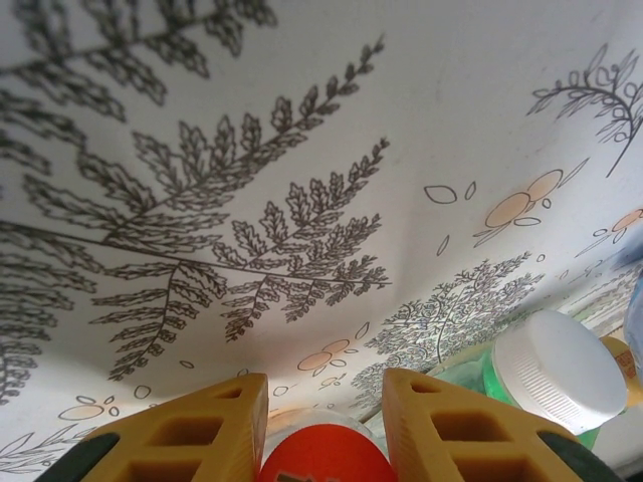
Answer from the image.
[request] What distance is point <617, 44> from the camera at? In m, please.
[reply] Its depth is about 0.050 meters.
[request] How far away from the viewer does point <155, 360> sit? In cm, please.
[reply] 7.0 centimeters from the camera.
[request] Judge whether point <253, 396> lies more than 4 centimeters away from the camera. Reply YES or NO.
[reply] YES
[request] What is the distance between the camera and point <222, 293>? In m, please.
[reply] I'd estimate 0.061 meters.
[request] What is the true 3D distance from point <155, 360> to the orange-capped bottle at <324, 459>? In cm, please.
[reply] Just about 3.7 centimeters.
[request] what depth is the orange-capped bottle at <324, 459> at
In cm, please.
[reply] The orange-capped bottle at <324, 459> sits about 7.5 centimeters away.
